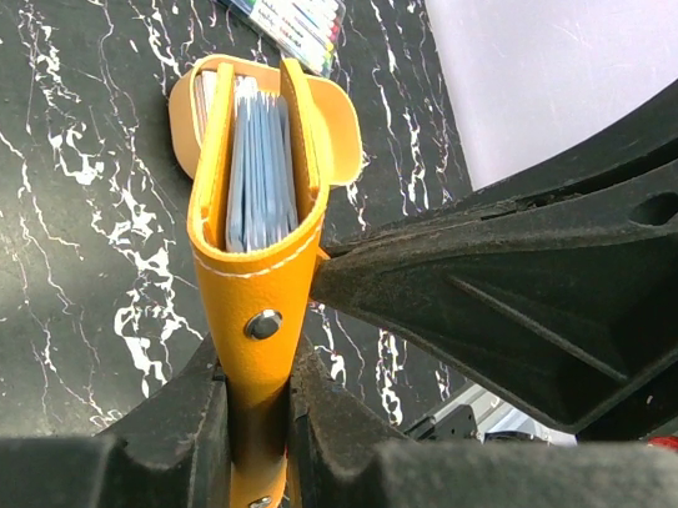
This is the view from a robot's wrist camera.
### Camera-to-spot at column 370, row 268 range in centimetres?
approx. 14.0cm

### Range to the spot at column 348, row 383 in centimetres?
approx. 53.6cm

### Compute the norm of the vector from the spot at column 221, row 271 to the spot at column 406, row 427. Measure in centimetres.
approx. 54.7cm

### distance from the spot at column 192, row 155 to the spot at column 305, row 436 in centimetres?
approx. 35.5cm

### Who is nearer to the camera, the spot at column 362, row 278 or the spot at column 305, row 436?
the spot at column 305, row 436

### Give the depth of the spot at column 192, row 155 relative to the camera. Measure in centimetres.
approx. 40.2cm

